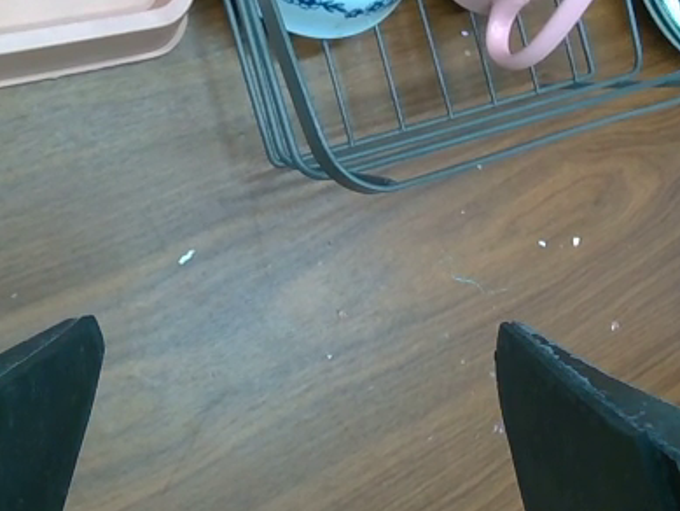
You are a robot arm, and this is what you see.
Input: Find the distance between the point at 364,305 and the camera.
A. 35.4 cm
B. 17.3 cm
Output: A
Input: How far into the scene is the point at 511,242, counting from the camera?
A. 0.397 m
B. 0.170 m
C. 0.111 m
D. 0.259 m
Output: A
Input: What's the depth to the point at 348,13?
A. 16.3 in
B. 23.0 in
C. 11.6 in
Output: C
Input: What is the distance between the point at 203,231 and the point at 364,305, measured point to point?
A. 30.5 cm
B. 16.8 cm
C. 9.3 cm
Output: C
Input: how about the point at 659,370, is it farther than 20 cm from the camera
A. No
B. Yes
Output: B
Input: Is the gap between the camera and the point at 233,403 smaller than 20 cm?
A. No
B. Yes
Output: A
